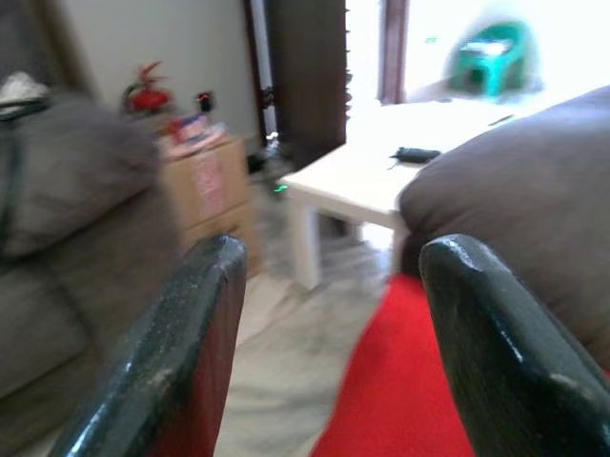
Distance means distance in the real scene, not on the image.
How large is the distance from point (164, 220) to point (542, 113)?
2.121ft

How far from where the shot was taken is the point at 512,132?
45.4 cm

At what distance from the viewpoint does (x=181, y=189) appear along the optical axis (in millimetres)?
883

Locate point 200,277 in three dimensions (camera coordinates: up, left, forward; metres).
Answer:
(-0.009, 0.020, 0.071)

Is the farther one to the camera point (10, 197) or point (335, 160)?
point (335, 160)

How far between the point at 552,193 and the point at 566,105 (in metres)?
0.307

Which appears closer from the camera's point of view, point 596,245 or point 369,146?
point 596,245

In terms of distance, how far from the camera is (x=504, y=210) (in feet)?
1.155

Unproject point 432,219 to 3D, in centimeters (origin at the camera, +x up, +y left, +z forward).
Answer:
(0.8, -12.6, 39.2)

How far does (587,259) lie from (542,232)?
4.0 cm

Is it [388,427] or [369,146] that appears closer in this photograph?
[388,427]

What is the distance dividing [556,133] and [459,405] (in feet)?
1.528

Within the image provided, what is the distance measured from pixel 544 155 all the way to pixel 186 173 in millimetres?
710

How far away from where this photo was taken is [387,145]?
1028 mm

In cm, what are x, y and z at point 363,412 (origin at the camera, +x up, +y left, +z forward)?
(-18.7, -5.6, 38.7)

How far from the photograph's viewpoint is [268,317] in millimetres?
990

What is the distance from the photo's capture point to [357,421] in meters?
0.390

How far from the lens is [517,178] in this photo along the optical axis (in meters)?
0.370

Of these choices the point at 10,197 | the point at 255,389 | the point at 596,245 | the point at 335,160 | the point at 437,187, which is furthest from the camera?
the point at 335,160

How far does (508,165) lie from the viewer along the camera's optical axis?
1.267 ft

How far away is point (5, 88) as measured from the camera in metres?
0.832

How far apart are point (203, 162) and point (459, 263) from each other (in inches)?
34.38

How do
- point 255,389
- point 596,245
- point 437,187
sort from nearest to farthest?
point 596,245
point 437,187
point 255,389
